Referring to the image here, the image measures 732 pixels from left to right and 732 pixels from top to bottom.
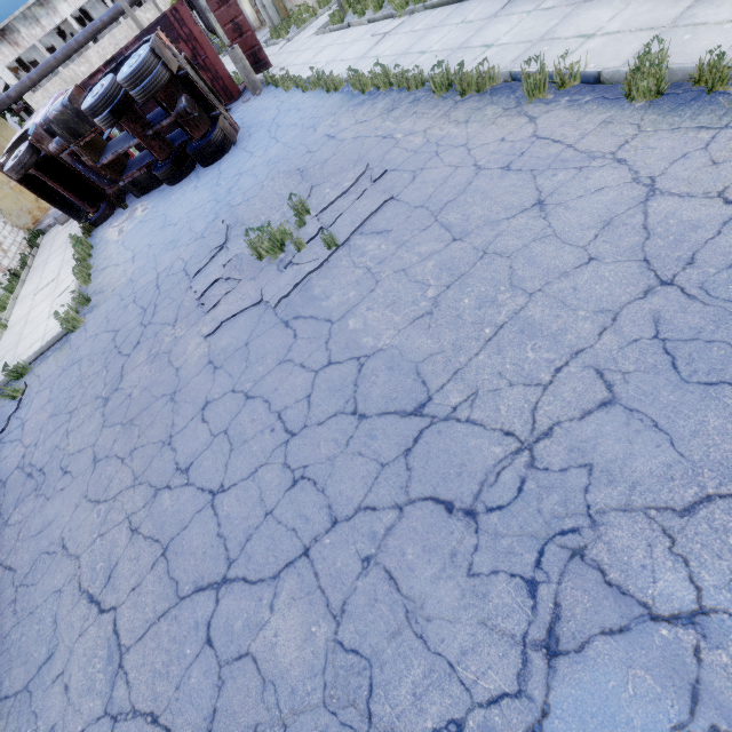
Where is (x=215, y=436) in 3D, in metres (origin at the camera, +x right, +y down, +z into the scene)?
(-1.70, 0.80, 4.14)

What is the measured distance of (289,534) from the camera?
304 centimetres

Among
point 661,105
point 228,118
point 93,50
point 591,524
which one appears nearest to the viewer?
point 591,524

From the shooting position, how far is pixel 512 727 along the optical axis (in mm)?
1873

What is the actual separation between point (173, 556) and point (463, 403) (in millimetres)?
3060

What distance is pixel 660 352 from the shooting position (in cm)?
254

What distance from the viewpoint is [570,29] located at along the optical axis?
5664 millimetres

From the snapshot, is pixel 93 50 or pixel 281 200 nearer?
pixel 281 200

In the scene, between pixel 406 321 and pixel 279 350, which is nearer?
pixel 406 321

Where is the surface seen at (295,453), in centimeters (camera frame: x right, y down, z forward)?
(-67, 83, 349)

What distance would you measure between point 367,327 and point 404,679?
9.62 feet

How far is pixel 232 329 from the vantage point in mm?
5238

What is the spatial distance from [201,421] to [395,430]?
256 centimetres

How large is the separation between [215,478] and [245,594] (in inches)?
48.3

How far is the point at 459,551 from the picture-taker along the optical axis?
242 centimetres

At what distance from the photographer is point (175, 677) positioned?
9.21ft

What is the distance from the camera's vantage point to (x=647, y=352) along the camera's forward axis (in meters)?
2.57

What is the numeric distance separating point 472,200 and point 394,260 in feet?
3.86

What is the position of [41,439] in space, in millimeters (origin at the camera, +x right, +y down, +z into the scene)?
(-5336, 1214, 6023)

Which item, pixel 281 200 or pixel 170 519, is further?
pixel 281 200

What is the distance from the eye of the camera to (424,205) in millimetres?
4801

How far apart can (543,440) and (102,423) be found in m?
5.90

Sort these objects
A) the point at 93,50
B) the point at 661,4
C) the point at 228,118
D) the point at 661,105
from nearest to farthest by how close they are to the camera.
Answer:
the point at 661,105 → the point at 661,4 → the point at 228,118 → the point at 93,50
